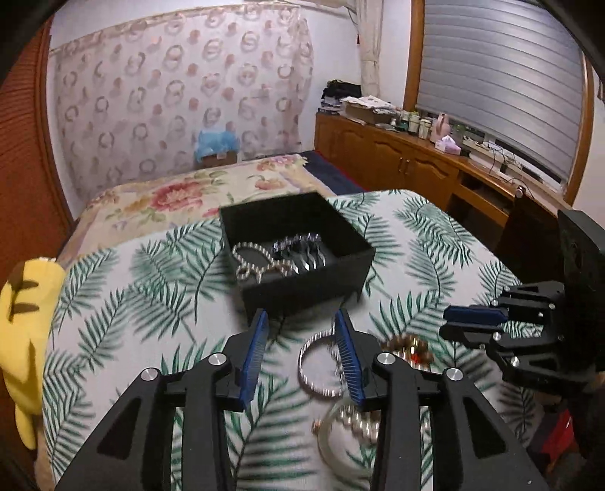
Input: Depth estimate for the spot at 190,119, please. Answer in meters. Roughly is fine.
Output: 1.51 m.
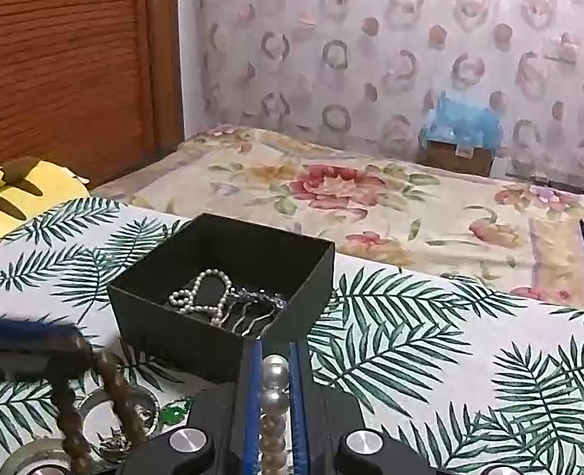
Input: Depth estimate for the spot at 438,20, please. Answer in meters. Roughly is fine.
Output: 1.82 m.
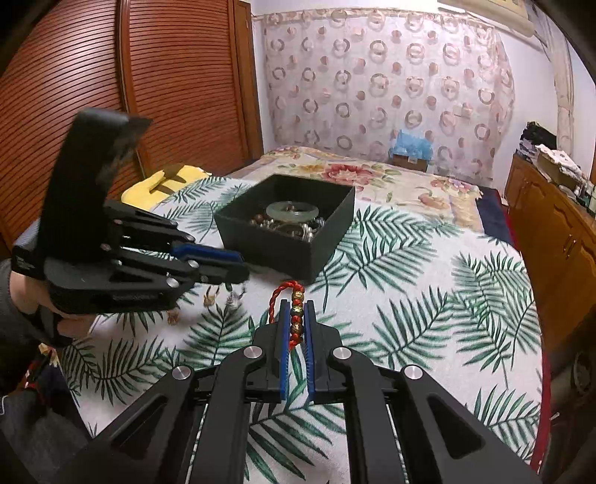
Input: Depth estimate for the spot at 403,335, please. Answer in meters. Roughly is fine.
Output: 0.18 m.
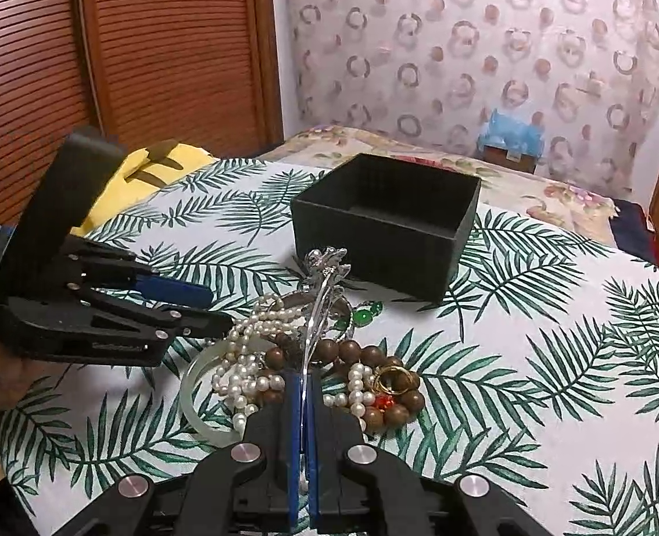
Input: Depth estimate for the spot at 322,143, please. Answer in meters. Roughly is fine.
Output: 1.38 m.
